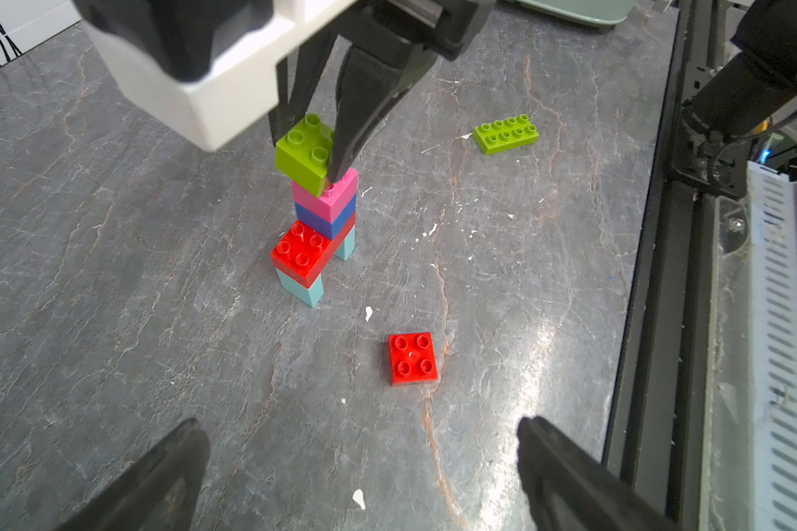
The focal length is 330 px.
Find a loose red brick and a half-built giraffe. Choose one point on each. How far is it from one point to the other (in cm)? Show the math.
Loose red brick: at (413, 359), depth ≈ 23.9 cm
Half-built giraffe: at (315, 246), depth ≈ 23.1 cm
Gap in the image plane ≈ 10.3 cm
Depth gap = 23.9 − 23.1 = 0.8 cm
Straight-line distance = √(gap in the image plane² + depth gap²) = √(10.3² + 0.8²) = 10.3 cm
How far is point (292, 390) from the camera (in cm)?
24.5
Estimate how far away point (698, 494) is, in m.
0.22
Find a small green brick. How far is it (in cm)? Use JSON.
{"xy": [304, 151], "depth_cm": 18.3}
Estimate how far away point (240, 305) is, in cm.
27.3
